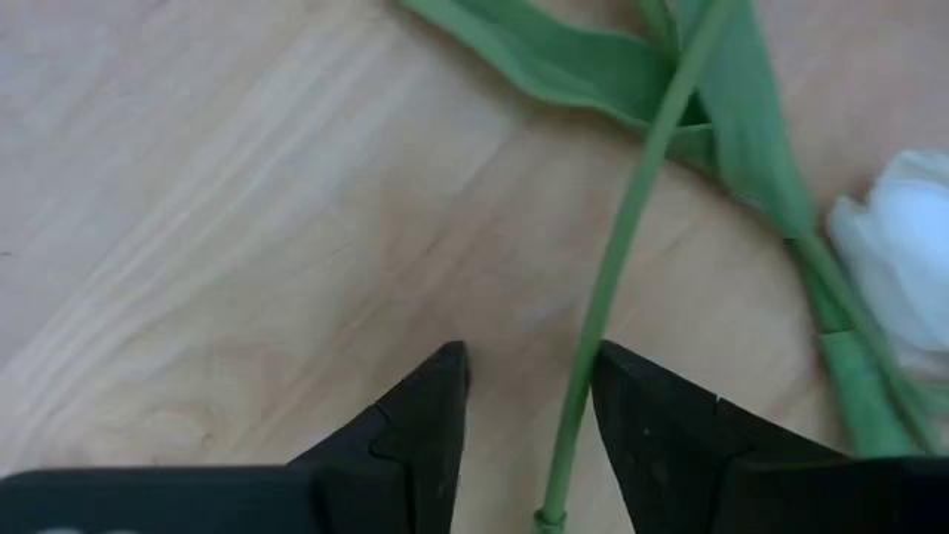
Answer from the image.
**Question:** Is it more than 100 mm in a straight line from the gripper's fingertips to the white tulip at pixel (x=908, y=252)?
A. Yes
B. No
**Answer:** B

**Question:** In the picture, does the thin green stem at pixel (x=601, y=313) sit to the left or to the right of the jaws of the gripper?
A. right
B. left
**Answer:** A

